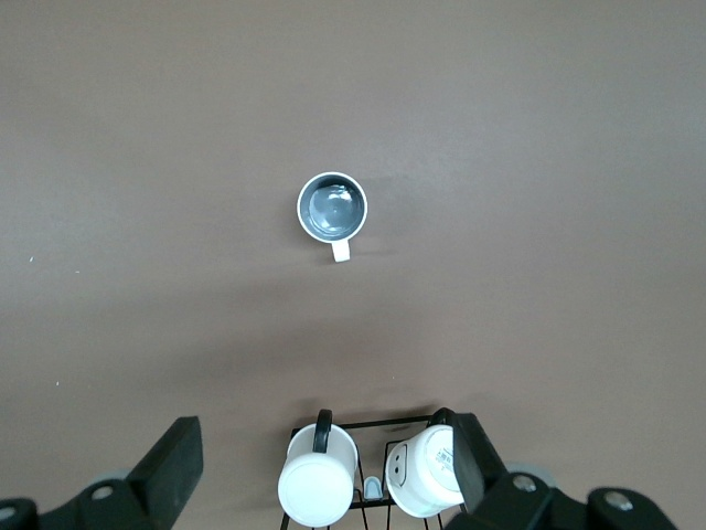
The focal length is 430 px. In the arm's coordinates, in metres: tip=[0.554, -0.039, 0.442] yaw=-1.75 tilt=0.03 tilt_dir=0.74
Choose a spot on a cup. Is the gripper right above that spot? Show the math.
Cup: at (333, 208)
Where the gripper would land: (351, 278)
Error right in the image ≈ -0.023 m
Error up in the image ≈ 0.097 m
Image right, in the arm's axes = (cos(yaw), sin(yaw)) = (cos(-1.75), sin(-1.75)) = (-0.178, -0.984)
Image up, in the arm's axes = (-sin(yaw), cos(yaw)) = (0.984, -0.178)
Move = error right * image right + error up * image up = -0.023 * (-0.178, -0.984) + 0.097 * (0.984, -0.178) = (0.100, 0.005) m
Target = tip + move = (0.554, -0.039) + (0.100, 0.005) = (0.654, -0.034) m
Distance to move = sqrt(0.100^2 + 0.005^2) = 0.100 m
Lined up (within 0.02 m)? 0.100 >= 0.02, so no
